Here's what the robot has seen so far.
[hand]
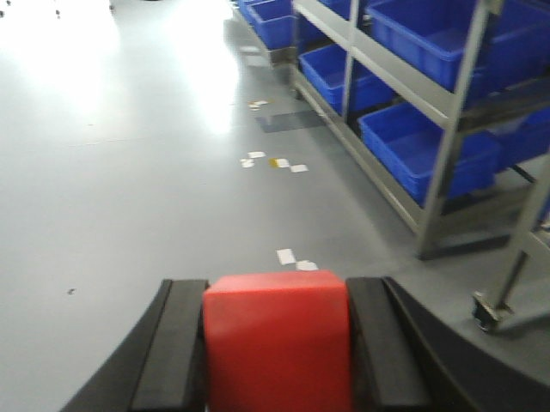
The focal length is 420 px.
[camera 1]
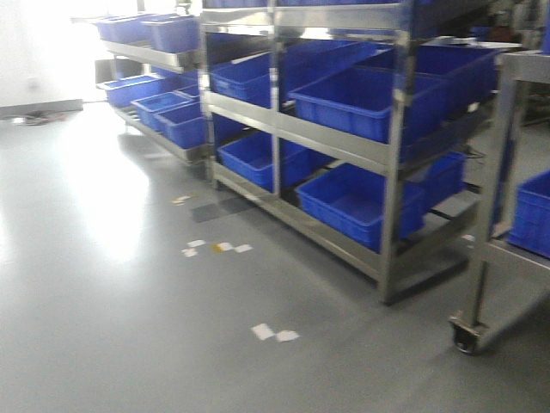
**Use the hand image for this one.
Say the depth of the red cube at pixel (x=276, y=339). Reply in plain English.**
0.10 metres from the camera.

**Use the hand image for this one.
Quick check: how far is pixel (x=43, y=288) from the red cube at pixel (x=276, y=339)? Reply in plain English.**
They're about 1.47 metres apart.

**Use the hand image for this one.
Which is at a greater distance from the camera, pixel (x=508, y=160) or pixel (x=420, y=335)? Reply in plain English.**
Pixel (x=508, y=160) sits farther back.

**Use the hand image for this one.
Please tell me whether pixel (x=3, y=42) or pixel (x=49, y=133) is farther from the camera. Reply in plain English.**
Farther: pixel (x=3, y=42)

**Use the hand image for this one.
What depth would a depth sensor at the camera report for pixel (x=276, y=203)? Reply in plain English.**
Roughly 1.70 metres from the viewpoint.

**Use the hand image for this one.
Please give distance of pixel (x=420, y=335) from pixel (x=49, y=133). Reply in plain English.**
Around 2.32 metres, point to point.

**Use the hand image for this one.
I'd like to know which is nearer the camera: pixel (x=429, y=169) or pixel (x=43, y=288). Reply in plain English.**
Going with pixel (x=43, y=288).

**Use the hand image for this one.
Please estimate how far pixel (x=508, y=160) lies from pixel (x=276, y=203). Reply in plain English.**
It's about 0.84 metres.

